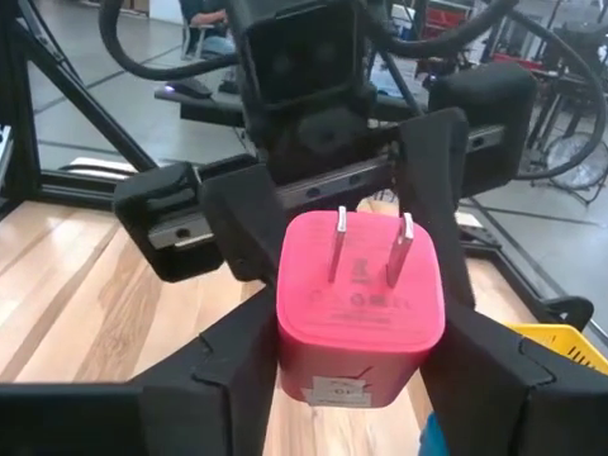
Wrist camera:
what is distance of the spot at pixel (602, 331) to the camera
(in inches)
approximately 83.0 inches
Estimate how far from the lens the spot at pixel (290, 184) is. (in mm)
approximately 187 millimetres
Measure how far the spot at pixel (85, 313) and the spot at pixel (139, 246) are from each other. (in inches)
approximately 11.7 inches
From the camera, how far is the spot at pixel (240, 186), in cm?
approximately 15.8 centimetres
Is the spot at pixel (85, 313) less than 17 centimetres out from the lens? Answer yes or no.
no
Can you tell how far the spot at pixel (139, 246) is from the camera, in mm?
approximately 181 millimetres
